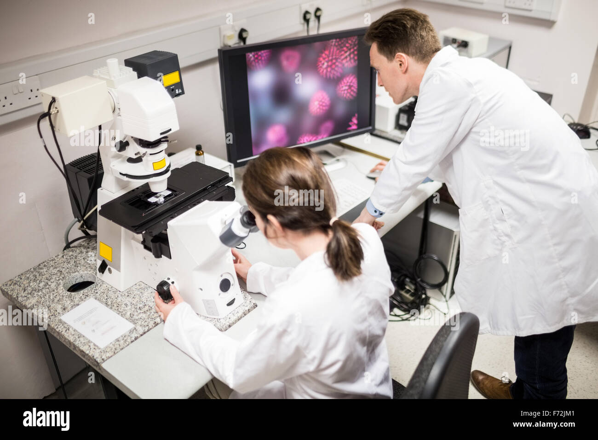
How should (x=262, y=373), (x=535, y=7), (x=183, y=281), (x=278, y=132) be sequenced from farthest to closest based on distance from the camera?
(x=535, y=7) > (x=278, y=132) > (x=183, y=281) > (x=262, y=373)

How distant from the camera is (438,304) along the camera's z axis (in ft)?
8.11

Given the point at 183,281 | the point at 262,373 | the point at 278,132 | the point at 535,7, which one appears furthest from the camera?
the point at 535,7

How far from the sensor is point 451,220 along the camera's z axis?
2295mm

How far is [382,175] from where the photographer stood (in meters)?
1.59

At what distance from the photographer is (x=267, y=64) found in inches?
73.4

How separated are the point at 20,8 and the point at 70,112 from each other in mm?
483

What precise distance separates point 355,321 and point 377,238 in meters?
0.23

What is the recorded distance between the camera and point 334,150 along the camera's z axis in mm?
2373

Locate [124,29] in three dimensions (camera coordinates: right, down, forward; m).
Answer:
(-0.61, -0.67, 1.76)

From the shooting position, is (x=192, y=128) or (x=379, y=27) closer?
(x=379, y=27)

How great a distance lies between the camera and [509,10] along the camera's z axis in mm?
2793

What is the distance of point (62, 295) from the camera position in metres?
1.50

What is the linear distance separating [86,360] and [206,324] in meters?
0.35

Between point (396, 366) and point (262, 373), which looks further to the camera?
point (396, 366)

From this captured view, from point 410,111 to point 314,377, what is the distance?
1.58 m

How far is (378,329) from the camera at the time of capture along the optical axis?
1.16 meters

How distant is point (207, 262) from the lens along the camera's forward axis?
1.31 metres

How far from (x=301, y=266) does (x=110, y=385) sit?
28.8 inches

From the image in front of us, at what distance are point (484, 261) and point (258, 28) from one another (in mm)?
1352

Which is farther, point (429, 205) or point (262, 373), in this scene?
point (429, 205)

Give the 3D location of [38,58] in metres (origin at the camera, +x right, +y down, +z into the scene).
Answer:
(-0.80, -0.50, 1.55)

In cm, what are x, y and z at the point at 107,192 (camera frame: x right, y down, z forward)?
(-56, -8, 148)
